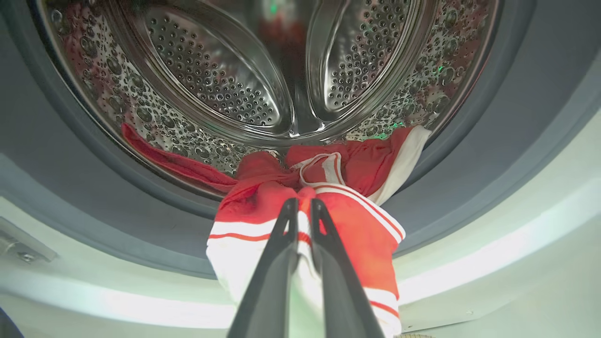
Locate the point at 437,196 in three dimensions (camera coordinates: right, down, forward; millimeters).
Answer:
(103, 24, 172)

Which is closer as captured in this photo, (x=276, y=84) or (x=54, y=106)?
(x=54, y=106)

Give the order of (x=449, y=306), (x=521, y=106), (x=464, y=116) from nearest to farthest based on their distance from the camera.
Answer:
1. (x=521, y=106)
2. (x=464, y=116)
3. (x=449, y=306)

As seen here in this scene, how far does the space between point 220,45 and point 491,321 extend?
65.9cm

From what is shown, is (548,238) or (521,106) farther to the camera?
(548,238)

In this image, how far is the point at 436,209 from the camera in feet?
0.56

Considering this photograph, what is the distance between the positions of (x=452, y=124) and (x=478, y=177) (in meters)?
0.05

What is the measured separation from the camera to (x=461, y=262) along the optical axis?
0.21 metres

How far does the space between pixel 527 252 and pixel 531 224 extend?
0.089 ft

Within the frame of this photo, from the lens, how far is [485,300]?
28.1 cm

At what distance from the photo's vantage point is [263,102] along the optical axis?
1.404 ft

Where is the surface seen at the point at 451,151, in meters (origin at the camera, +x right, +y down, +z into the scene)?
(0.112, -0.010, 0.169)

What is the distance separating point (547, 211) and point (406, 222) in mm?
103

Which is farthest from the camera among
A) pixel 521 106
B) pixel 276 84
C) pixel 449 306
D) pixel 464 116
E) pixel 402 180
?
pixel 276 84

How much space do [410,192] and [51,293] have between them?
11.35 inches

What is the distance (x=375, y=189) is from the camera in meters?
0.21

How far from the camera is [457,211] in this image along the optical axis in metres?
0.16

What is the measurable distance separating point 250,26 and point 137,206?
29.2cm

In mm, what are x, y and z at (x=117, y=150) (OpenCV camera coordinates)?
(-141, -11, 173)

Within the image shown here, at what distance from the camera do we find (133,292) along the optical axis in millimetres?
185

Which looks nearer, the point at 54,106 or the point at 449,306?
the point at 54,106

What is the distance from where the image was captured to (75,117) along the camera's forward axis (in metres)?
0.14

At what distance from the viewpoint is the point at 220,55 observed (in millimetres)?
363
